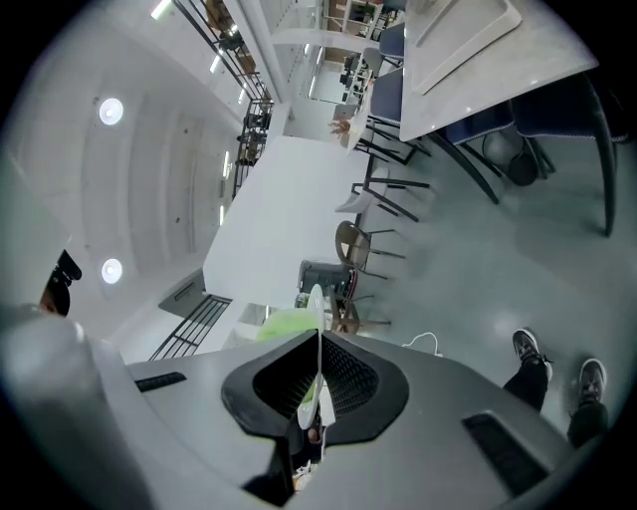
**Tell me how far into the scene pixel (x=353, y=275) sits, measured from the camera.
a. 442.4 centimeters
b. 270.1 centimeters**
b.

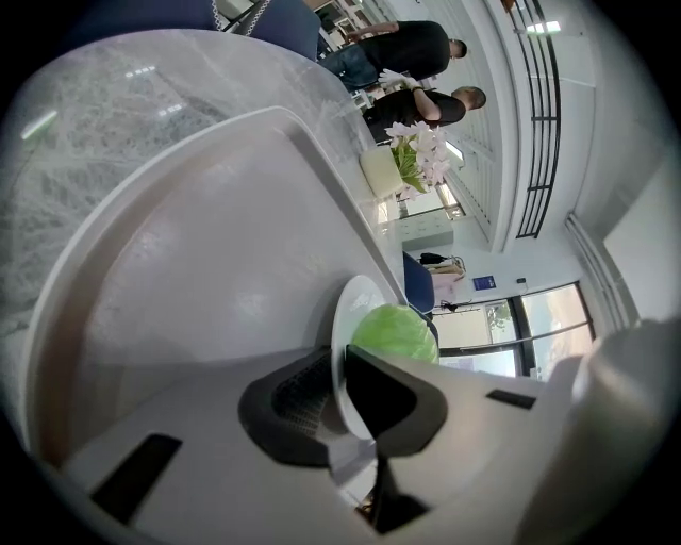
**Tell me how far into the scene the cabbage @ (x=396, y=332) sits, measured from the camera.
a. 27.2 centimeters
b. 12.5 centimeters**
b.

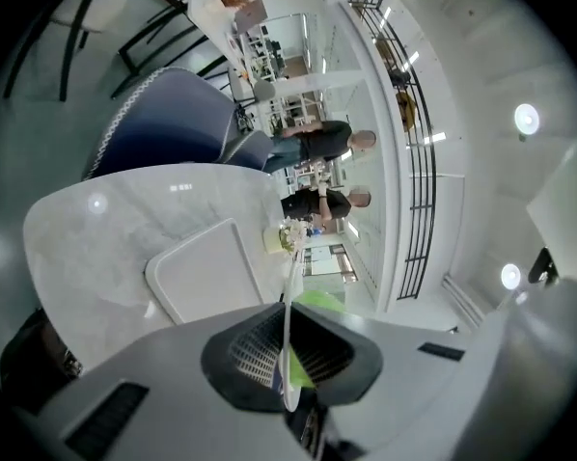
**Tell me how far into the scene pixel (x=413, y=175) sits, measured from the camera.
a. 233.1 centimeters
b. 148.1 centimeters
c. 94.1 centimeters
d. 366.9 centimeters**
a.

